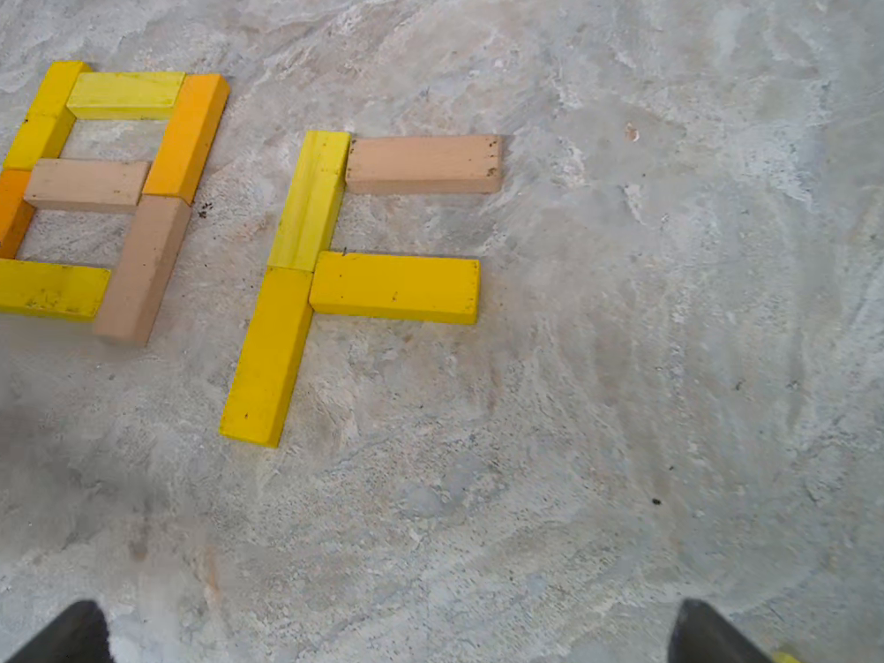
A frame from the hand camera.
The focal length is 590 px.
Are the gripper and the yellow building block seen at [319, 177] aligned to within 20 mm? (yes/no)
No

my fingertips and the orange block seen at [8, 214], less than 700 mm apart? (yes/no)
Yes

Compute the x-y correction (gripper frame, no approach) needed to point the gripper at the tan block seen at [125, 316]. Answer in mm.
153 mm to the left, 83 mm down

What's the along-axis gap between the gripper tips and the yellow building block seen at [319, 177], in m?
~0.288 m

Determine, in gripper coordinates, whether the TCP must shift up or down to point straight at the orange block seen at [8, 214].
Down

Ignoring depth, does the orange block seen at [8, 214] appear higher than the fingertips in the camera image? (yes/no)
Yes

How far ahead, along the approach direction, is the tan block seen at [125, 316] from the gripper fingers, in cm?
~24.4 cm

